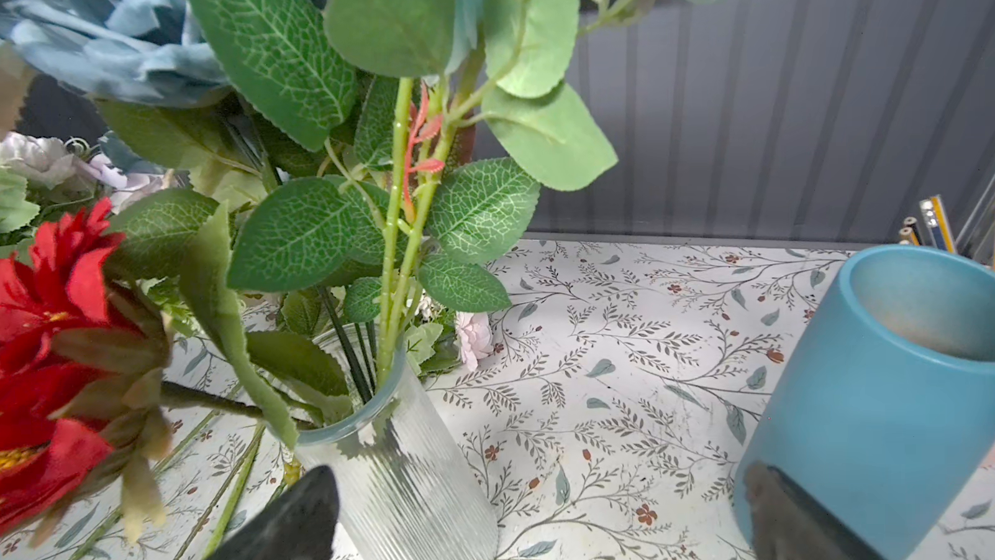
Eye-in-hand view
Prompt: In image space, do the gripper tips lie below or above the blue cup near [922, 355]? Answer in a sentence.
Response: The gripper tips appear below the blue cup near [922, 355] in the image.

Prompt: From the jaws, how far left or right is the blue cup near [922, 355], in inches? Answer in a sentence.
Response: The horizontal offset in the image from the tool tip to the blue cup near [922, 355] is 5.6 in to the right.

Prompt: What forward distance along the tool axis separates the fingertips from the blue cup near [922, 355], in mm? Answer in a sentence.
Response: Measured along the approach axis, the fingertips are short of the blue cup near [922, 355] by 65 mm.

